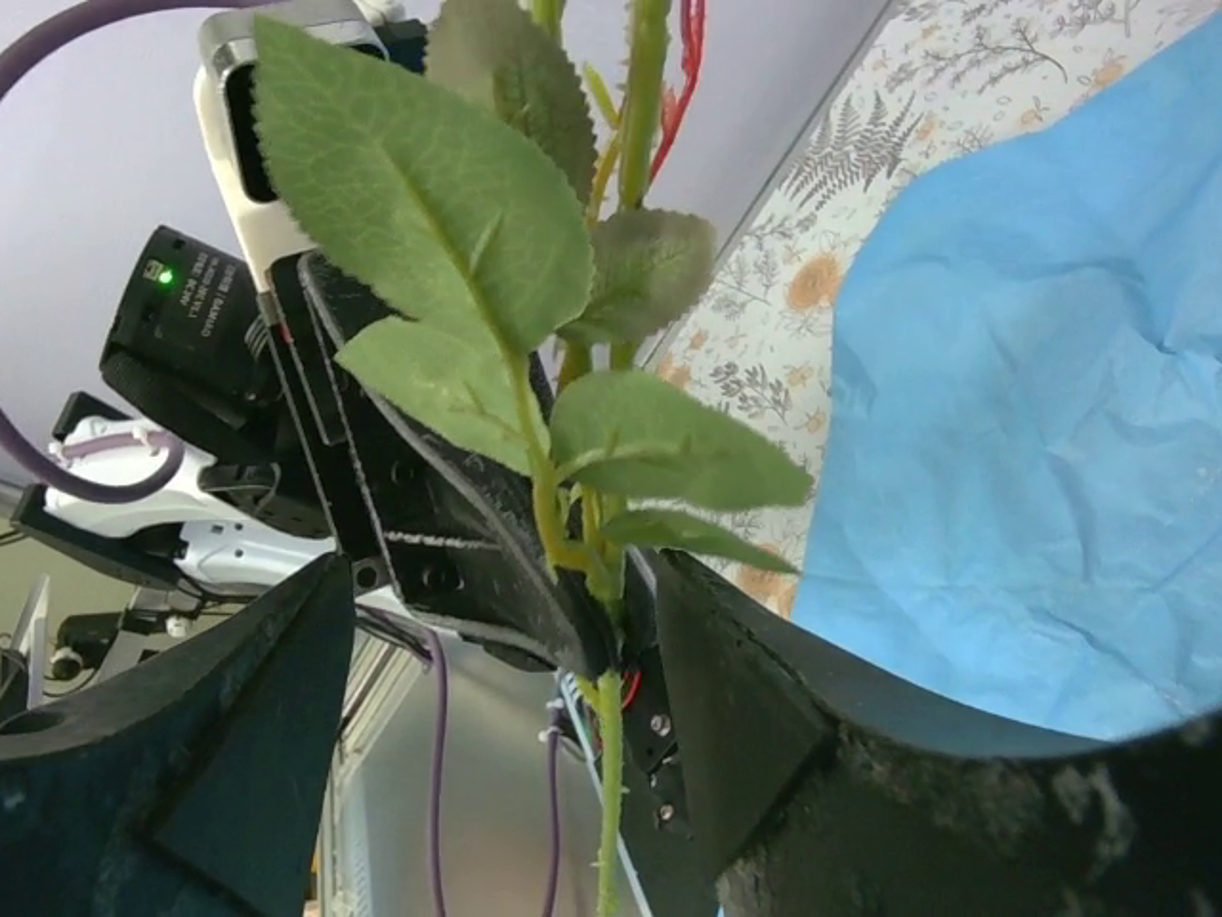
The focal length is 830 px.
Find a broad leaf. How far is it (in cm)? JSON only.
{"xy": [436, 205], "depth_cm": 9.9}
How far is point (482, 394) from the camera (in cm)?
13.0
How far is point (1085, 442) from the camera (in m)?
0.37
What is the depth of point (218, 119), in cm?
20.7
